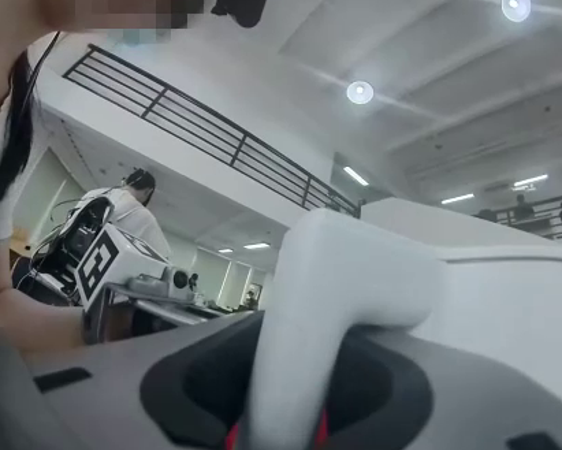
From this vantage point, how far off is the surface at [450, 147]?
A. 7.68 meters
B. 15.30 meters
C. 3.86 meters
C.
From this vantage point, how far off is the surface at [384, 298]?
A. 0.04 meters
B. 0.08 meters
B.
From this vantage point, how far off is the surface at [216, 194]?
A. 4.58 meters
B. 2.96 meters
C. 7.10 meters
B.
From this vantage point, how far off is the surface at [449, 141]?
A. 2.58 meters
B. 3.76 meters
B.
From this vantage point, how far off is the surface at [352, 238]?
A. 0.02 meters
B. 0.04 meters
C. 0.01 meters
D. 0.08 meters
D.
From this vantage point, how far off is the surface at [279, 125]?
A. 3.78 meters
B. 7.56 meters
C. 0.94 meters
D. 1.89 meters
A.
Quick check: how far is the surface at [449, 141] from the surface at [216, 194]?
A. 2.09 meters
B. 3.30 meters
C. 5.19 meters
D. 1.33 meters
C.
